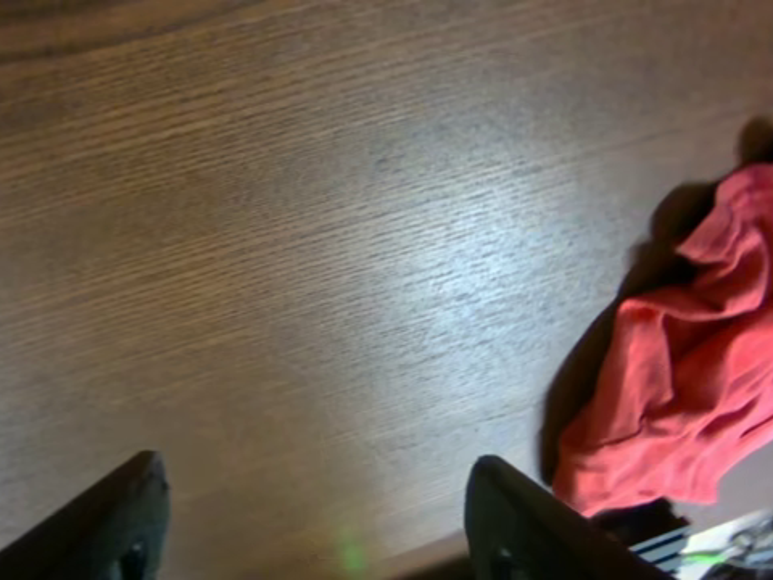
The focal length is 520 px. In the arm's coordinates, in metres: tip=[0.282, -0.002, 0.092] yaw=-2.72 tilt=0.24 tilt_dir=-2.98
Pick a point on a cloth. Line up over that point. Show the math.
Cloth: at (719, 364)
Where the gripper would land: (248, 254)
Offset right in the image ≈ 0.195 m
Offset up in the image ≈ -0.059 m
Image right, in the arm's axes = (cos(yaw), sin(yaw)) = (cos(-2.72), sin(-2.72)) = (-0.912, -0.409)
Image up, in the arm's axes = (-sin(yaw), cos(yaw)) = (0.409, -0.912)
Move = offset right * image right + offset up * image up = 0.195 * (-0.912, -0.409) + (-0.059) * (0.409, -0.912) = (-0.202, -0.026) m
Target = tip + move = (0.282, -0.002) + (-0.202, -0.026) = (0.080, -0.028) m
Length of the move = sqrt((-0.202)^2 + (-0.026)^2) = 0.204 m
Lined up before moving (within 0.02 m)? 0.204 >= 0.02, so no
